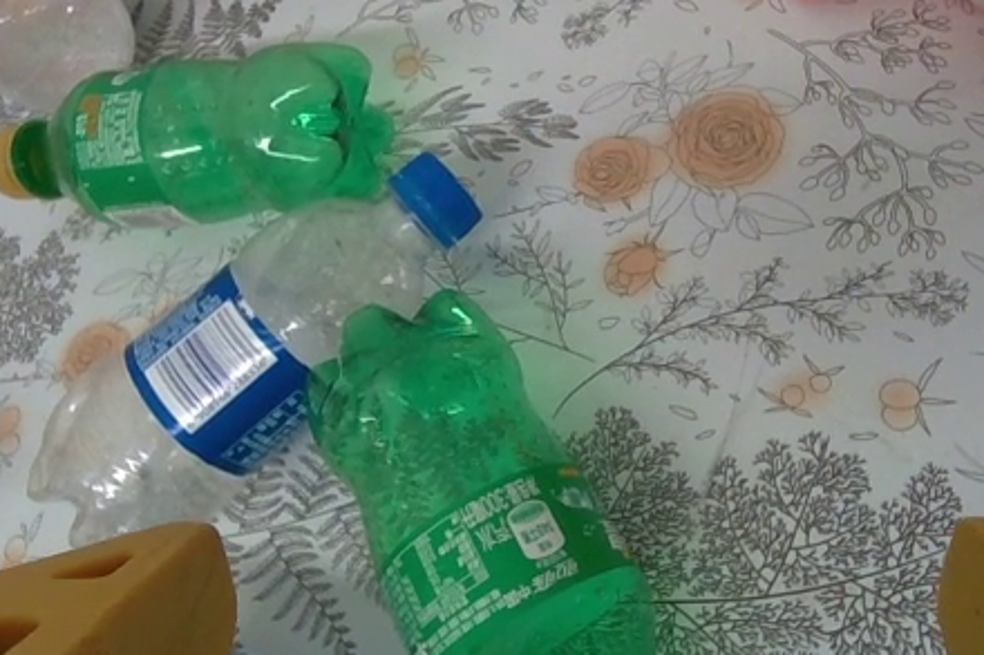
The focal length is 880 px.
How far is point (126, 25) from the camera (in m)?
0.363
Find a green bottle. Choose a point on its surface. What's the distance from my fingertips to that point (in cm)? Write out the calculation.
Where the fingertips would meet: at (587, 565), depth: about 9.4 cm
Green bottle: at (488, 551), depth: about 20.8 cm
Forward = object depth - fingertip depth = 20.8 - 9.4 = 11.4 cm
Right of the fingertips: about -2.3 cm
Down from the fingertips: about 3.9 cm
Straight-line distance = sqrt(forward^2 + right^2 + down^2) = sqrt(11.4^2 + (-2.3)^2 + 3.9^2) = 12.3 cm
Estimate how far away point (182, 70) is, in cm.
30.7
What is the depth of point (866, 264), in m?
0.274
